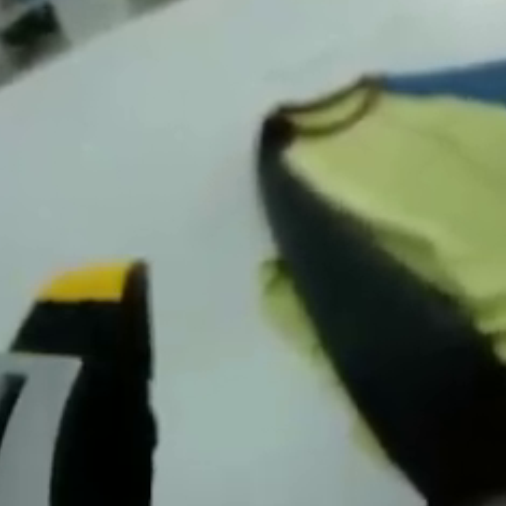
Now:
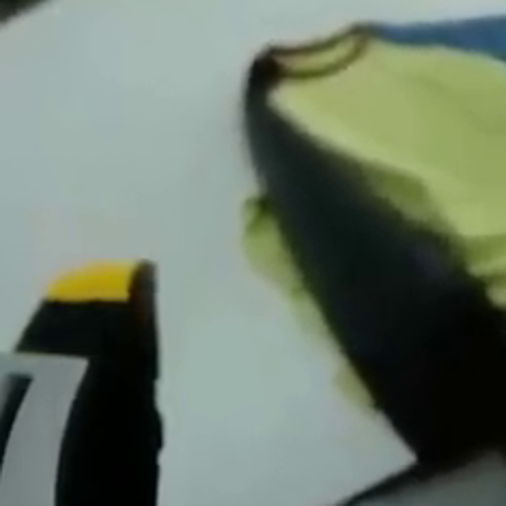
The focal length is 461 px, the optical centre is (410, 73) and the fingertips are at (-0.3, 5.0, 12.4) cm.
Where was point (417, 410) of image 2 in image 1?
[426, 458]
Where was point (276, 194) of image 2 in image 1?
[290, 255]
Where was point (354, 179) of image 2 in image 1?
[364, 238]
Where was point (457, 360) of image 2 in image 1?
[464, 414]
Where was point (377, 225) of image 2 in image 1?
[386, 282]
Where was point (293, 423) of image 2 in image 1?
[310, 471]
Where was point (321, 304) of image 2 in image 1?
[335, 360]
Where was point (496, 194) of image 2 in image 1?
[503, 251]
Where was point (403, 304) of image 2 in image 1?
[408, 354]
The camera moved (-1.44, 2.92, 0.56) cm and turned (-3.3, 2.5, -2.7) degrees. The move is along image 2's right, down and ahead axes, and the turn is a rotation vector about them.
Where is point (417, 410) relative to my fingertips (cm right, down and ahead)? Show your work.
Match in image 1: (426, 458)
Lens distortion: too large to triangulate
Estimated depth ≈ 21.1 cm
Right of the camera ≈ 0.4 cm
Down from the camera ≈ 19.3 cm
Offset = (right, down, depth) − fingertips = (0.4, 19.3, 21.1) − (-0.3, 5.0, 12.4) = (0.7, 14.3, 8.7) cm
Between the fingers? no
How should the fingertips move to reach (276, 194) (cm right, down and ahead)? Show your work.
Match in image 1: (290, 255)
Lens distortion: too large to triangulate
Estimated depth ≈ 34.4 cm
Right of the camera ≈ -10.6 cm
Down from the camera ≈ 9.6 cm
Offset = (right, down, depth) − fingertips = (-10.6, 9.6, 34.4) − (-0.3, 5.0, 12.4) = (-10.3, 4.6, 22.0) cm
Between the fingers? no
